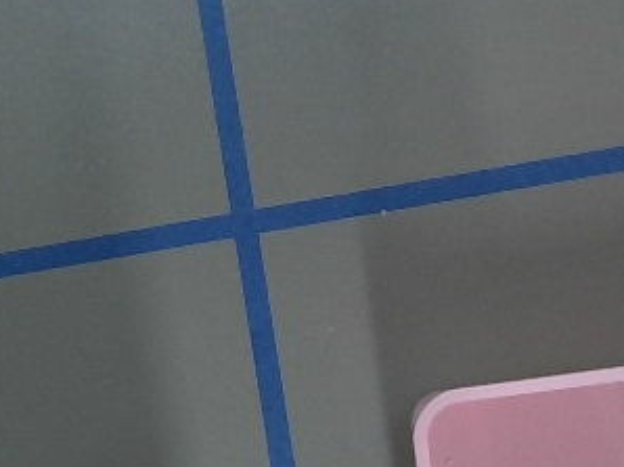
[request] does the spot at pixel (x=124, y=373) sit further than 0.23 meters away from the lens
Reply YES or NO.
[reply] YES
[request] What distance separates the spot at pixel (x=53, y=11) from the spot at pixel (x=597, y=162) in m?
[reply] 0.234
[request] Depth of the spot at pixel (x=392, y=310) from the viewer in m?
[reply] 0.400
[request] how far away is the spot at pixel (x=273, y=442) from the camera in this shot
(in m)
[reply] 0.394
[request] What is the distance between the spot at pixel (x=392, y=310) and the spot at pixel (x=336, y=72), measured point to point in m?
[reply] 0.101
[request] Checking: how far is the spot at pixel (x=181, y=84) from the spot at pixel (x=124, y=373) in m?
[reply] 0.123
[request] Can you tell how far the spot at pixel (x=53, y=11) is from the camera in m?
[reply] 0.409
